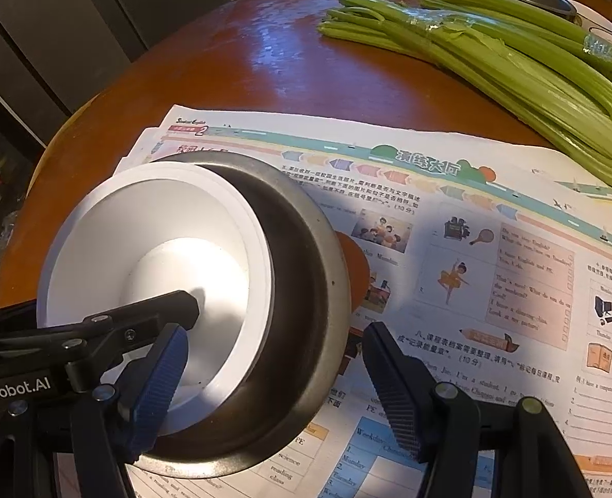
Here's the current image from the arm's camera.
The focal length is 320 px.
> is the spot at x=335, y=77 closer than 0.12 m to the camera
Answer yes or no.
No.
> Report the point-to-point distance between the spot at x=301, y=46 and the spot at x=59, y=91. (in m)
1.027
> What's the camera's distance to the spot at x=234, y=129? (in m)
0.265
> The spot at x=172, y=296 or the spot at x=59, y=91: which one is nearer the camera?
spot at x=172, y=296
> How far into the scene is the spot at x=197, y=185, counting from the camera? (in m)
0.118
